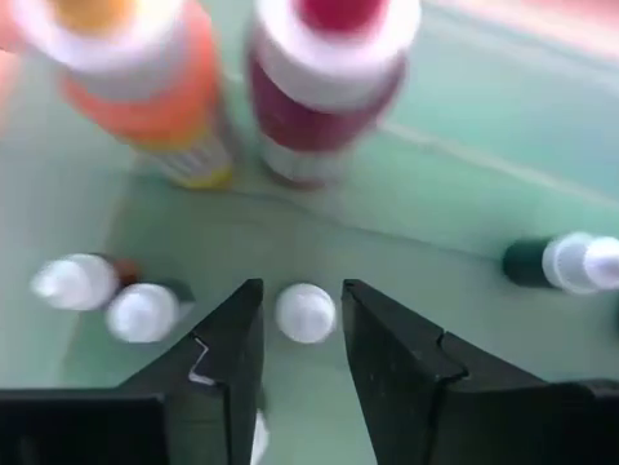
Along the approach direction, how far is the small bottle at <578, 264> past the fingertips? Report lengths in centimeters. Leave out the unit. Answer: 1.5
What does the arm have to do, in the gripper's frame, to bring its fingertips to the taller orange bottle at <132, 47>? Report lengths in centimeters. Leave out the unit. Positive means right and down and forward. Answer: (-3.4, -6.0, -2.0)
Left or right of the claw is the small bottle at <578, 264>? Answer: right
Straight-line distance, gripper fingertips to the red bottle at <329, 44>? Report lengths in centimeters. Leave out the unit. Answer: 6.4
